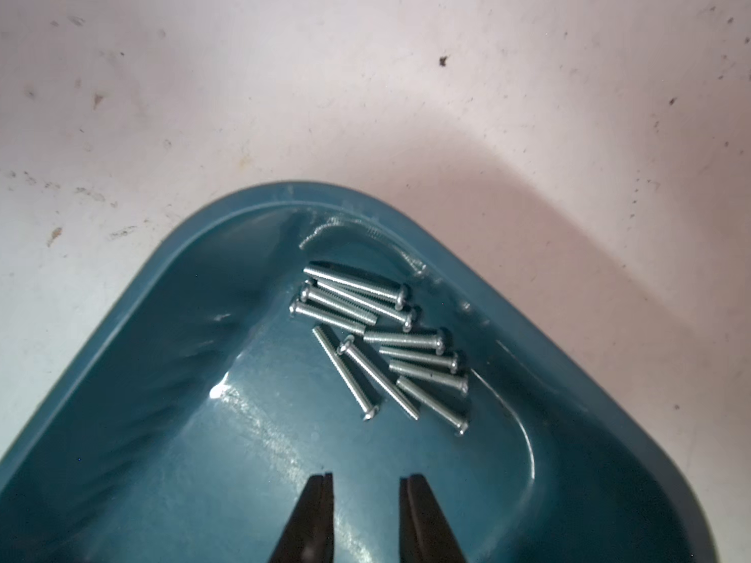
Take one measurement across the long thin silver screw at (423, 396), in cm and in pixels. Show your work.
Physical span ~ 3.4 cm
Edges: (398, 377), (466, 430)
Span in the image = sqrt((466 - 398)**2 + (430 - 377)**2) = 86 px
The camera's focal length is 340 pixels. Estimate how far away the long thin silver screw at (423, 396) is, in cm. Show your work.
Distance = focal length * physical span / span in the image = 340 * 3.4 / 86 = 13.4 cm
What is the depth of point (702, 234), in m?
0.13
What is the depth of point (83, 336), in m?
0.16
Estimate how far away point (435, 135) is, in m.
0.14
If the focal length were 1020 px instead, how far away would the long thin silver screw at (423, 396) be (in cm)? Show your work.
Distance = focal length * physical span / span in the image = 1020 * 3.4 / 86 = 40.3 cm
